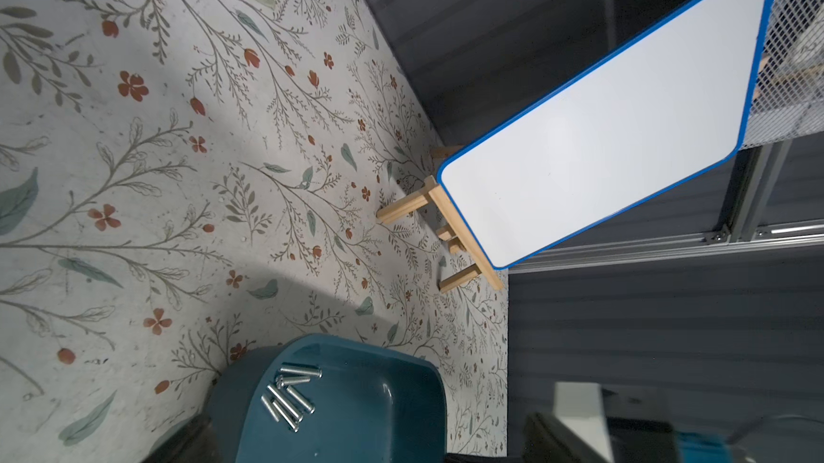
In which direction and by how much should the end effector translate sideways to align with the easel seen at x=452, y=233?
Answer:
About 0.110 meters to the right, I think.
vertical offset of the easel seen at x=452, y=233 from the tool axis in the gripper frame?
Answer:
Move the gripper 0.081 meters down.
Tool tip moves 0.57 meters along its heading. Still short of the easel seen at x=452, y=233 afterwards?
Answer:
No
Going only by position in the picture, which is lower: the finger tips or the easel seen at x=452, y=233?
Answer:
In the picture, the finger tips appear lower than the easel seen at x=452, y=233.
